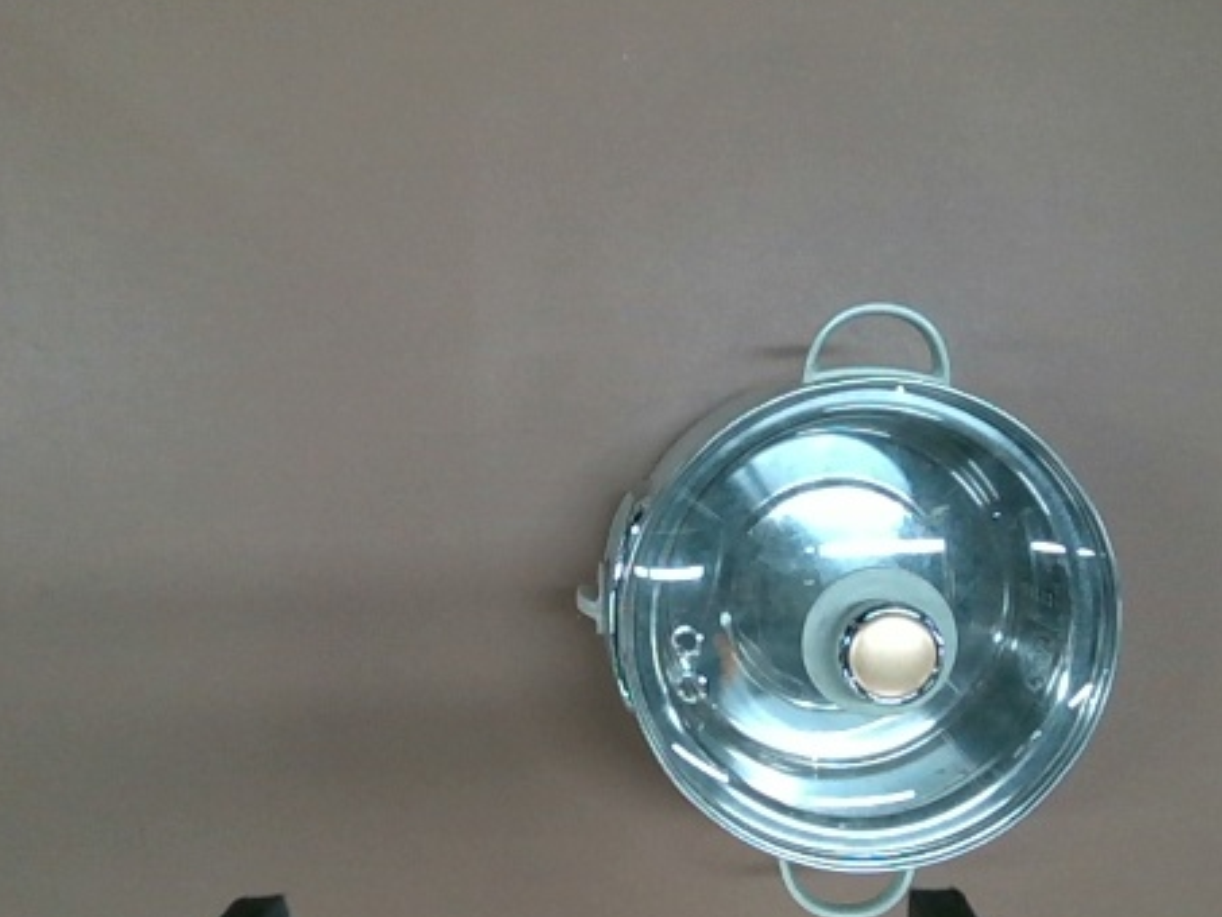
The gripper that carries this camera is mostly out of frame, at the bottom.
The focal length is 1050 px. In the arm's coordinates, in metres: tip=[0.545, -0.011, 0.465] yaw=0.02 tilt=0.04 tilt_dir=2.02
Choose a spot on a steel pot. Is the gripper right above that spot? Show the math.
Steel pot: pixel (853, 605)
Going straight down, the gripper lands at: (652, 594)
Offset right in the picture ~ 0.089 m
Offset up in the picture ~ 0.001 m
Picture right, in the arm's axes = (cos(yaw), sin(yaw)) = (cos(0.02), sin(0.02)) = (1.000, 0.020)
Picture up, in the arm's axes = (-sin(yaw), cos(yaw)) = (-0.020, 1.000)
Move = offset right * picture right + offset up * picture up = 0.089 * (1.000, 0.020) + 0.001 * (-0.020, 1.000) = (0.089, 0.003) m
Goal = tip + move = (0.545, -0.011) + (0.089, 0.003) = (0.634, -0.008) m
Distance to move = sqrt(0.089**2 + 0.003**2) = 0.089 m
Lined up (within 0.02 m)? 0.089 >= 0.02, so no
